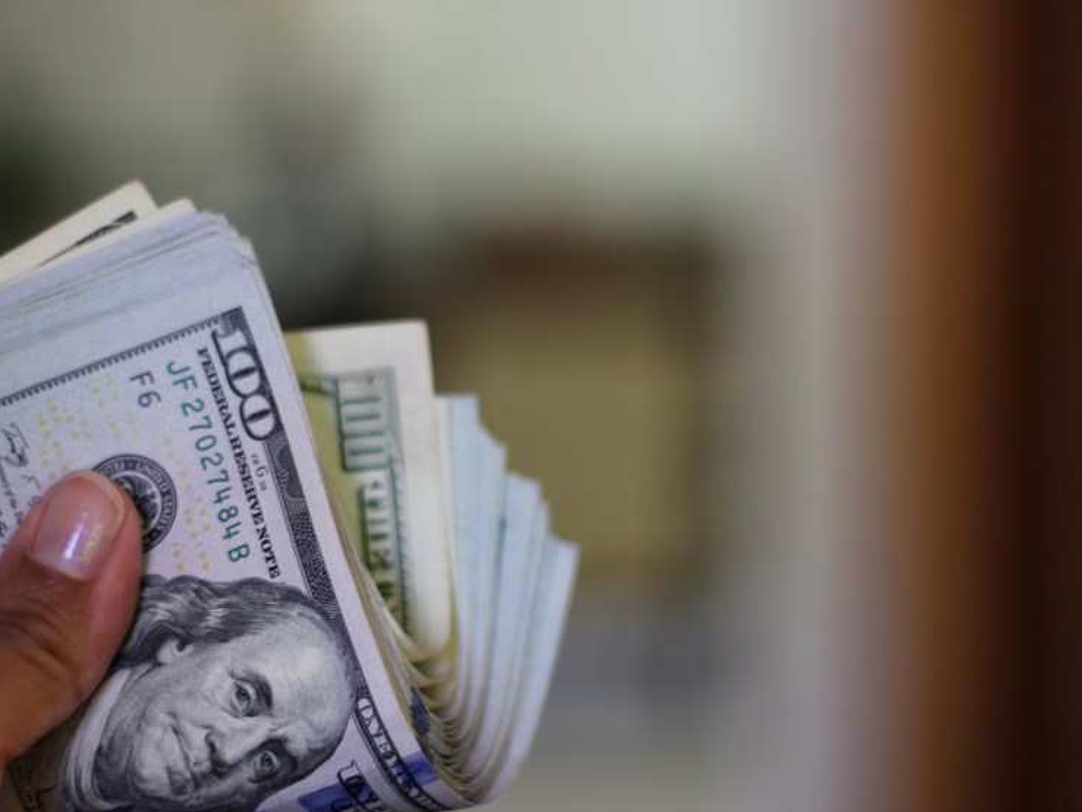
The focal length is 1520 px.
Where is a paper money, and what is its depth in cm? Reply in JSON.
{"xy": [384, 463], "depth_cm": 24.2}
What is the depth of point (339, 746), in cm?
20.8
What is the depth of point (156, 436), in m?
0.20
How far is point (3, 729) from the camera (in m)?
0.18
